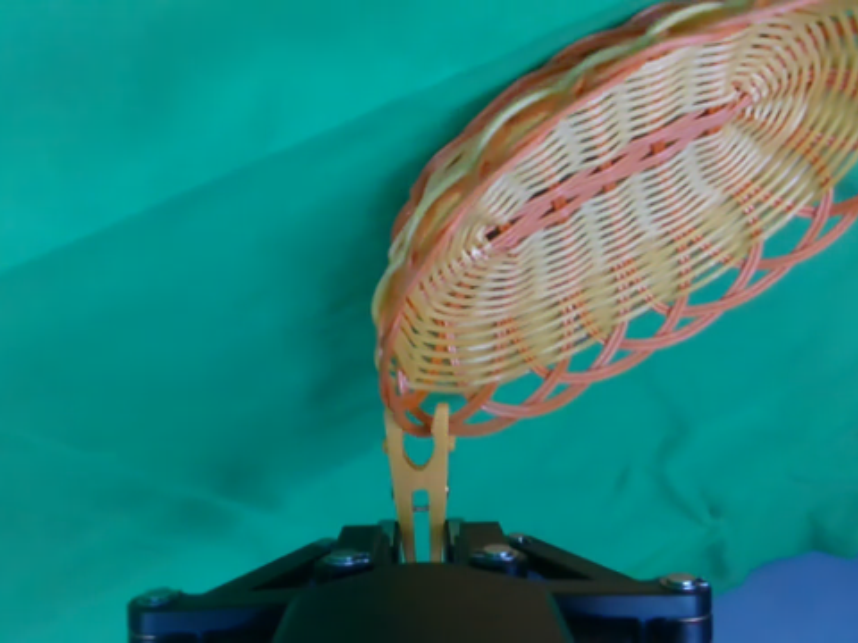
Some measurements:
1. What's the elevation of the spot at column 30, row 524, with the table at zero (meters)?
0.000
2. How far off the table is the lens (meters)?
0.173
